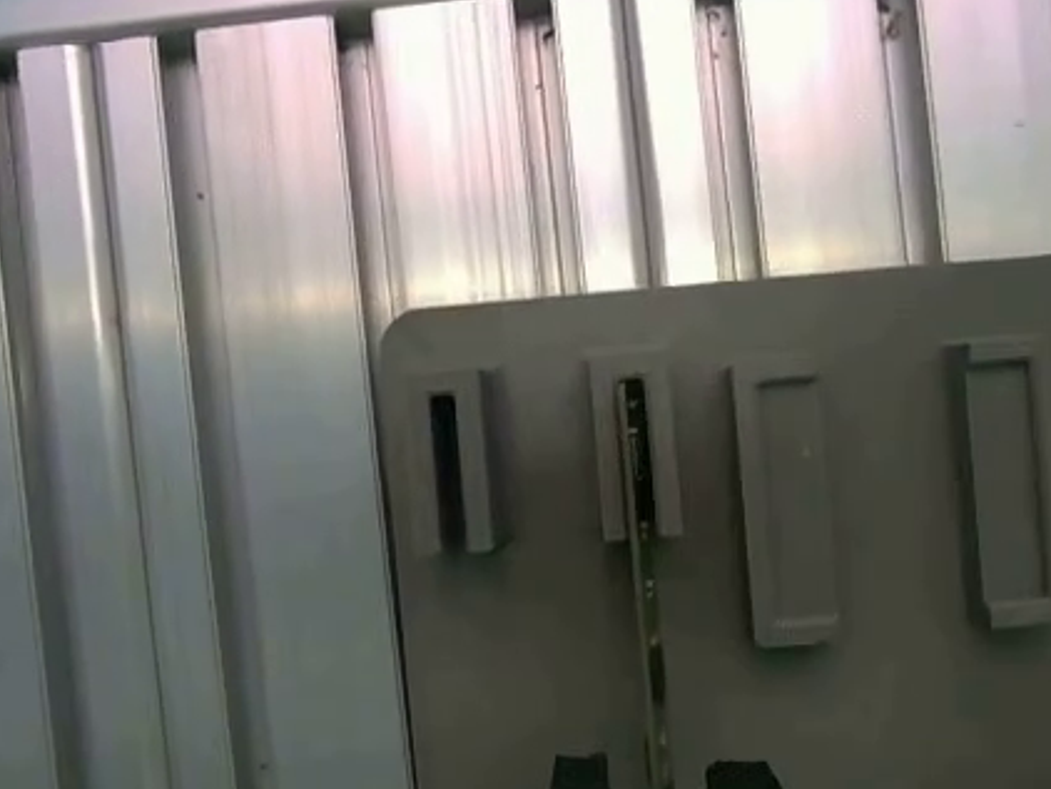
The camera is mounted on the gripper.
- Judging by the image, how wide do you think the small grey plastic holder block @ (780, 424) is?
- 0.018 metres.
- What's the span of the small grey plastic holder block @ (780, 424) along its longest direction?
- 0.058 metres.
